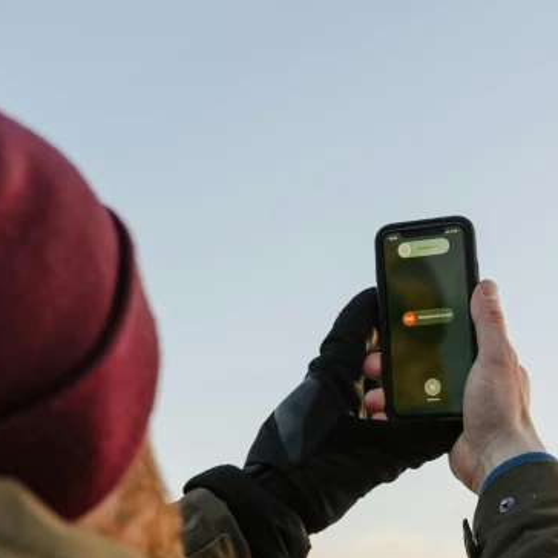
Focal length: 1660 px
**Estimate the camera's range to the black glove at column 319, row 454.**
120.6 cm.

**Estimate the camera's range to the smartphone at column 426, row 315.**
118.6 cm.

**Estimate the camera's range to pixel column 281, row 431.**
122.4 cm.

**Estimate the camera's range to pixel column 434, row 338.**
117.8 cm.

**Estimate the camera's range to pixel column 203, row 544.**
114.6 cm.

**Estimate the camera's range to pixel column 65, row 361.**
75.2 cm.

